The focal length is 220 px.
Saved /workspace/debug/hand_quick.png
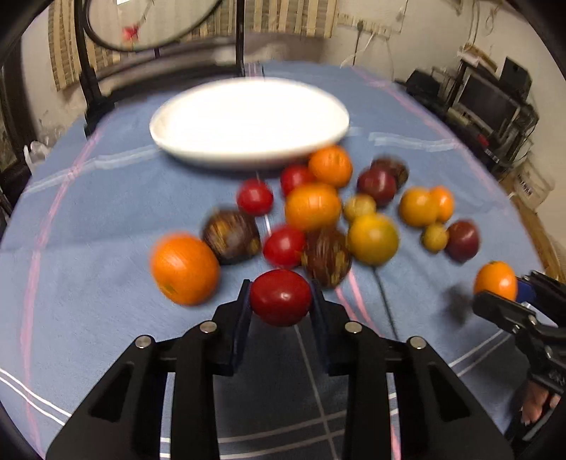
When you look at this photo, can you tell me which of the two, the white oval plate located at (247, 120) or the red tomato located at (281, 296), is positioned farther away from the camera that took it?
the white oval plate
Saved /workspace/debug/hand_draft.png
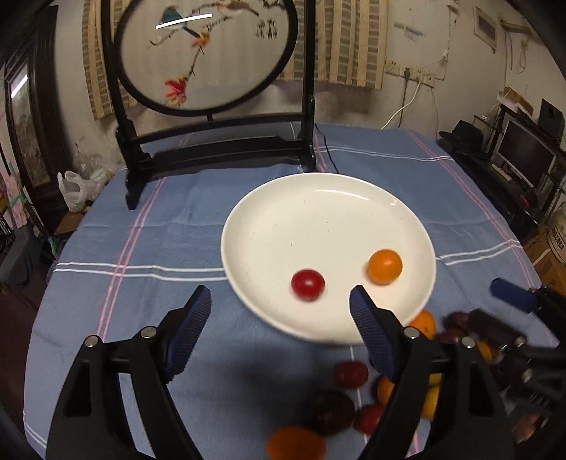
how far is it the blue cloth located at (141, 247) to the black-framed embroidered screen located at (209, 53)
31.5 cm
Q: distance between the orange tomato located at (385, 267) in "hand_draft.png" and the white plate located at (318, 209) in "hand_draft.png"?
13.8 cm
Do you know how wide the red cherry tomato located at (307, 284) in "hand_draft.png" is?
3.3 cm
